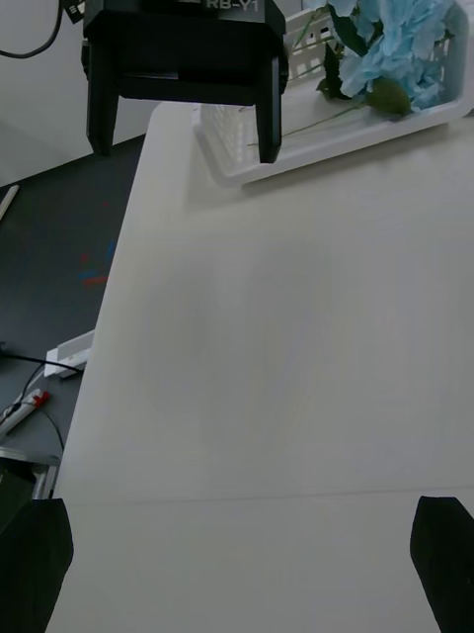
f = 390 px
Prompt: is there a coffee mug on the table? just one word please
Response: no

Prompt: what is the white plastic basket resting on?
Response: on the white table

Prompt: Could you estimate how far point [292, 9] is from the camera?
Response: 1794 millimetres

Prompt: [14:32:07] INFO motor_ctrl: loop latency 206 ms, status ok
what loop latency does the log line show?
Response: 206 ms

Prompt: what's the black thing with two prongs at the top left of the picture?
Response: it's a black robot gripper with two fingers pointing down.

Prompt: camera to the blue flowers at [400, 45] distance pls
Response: 465 millimetres

